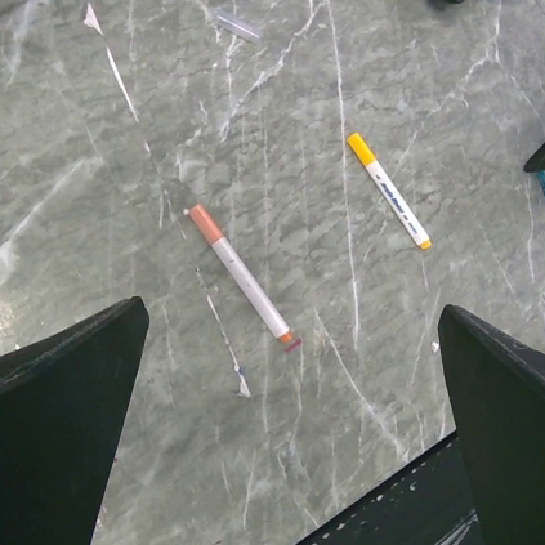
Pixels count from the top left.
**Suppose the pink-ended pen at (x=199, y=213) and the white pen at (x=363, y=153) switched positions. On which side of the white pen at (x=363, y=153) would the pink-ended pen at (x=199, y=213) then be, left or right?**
right

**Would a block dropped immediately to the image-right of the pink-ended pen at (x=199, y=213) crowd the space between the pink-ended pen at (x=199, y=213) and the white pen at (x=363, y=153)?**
yes

